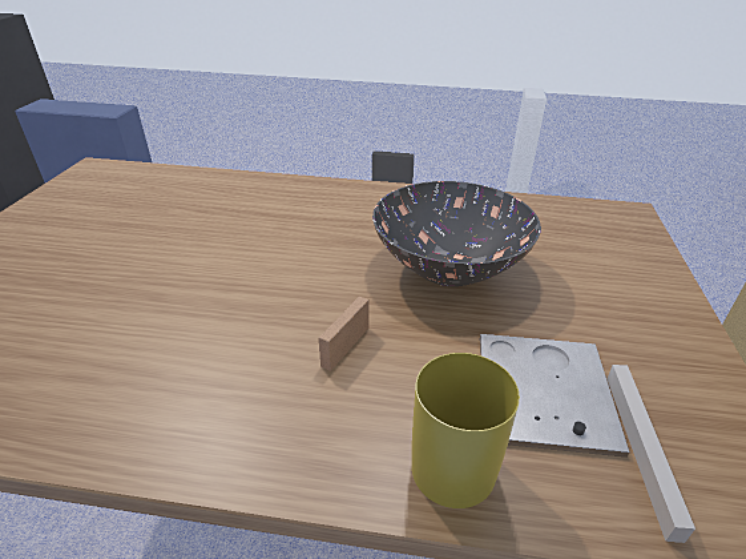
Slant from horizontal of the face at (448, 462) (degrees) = 89
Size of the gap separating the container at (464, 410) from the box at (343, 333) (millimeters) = 146
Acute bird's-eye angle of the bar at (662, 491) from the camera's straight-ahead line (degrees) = 5
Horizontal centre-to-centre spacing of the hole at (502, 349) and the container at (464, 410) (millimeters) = 185
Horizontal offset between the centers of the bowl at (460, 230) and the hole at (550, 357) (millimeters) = 227
